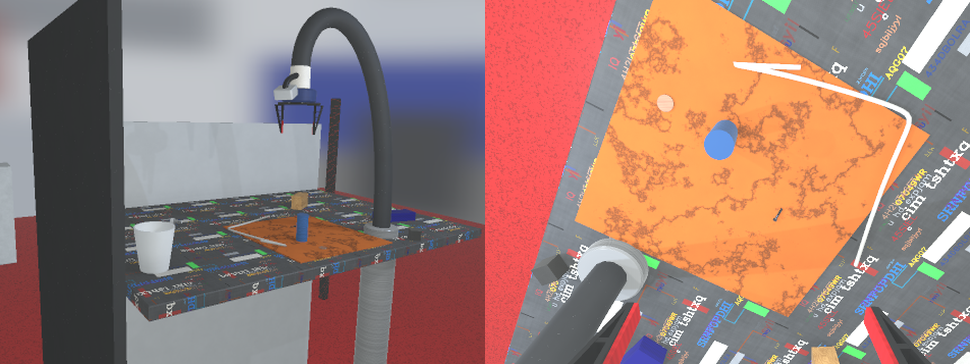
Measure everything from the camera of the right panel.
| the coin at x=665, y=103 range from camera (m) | 0.347 |
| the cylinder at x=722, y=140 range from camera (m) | 0.288 |
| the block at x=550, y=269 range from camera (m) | 0.410 |
